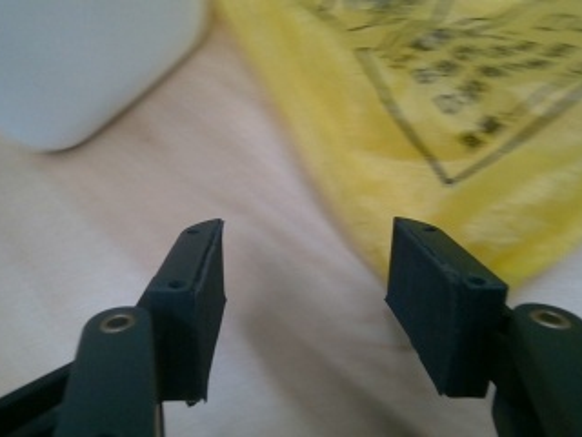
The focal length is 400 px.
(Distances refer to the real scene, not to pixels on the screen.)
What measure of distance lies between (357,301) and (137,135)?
10.7 cm

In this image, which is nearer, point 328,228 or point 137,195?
point 328,228

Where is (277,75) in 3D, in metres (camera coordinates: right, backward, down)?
(-0.005, -0.152, -0.055)

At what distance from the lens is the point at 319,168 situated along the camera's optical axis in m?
0.118

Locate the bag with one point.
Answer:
(470,117)

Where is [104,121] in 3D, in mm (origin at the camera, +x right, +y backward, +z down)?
(-77, -159, -40)

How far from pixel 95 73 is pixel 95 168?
0.036m

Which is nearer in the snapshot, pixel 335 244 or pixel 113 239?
pixel 335 244

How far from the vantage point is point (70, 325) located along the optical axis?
0.122 metres

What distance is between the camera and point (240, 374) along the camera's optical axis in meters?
0.110

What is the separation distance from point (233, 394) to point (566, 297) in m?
0.085

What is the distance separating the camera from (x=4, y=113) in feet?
0.463

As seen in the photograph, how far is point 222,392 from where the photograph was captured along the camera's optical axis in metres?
0.109

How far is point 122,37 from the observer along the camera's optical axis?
0.469 ft

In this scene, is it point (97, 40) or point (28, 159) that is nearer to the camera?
point (97, 40)

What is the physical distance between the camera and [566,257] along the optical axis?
93 mm

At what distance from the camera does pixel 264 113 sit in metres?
0.150

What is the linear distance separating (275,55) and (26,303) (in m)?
0.127
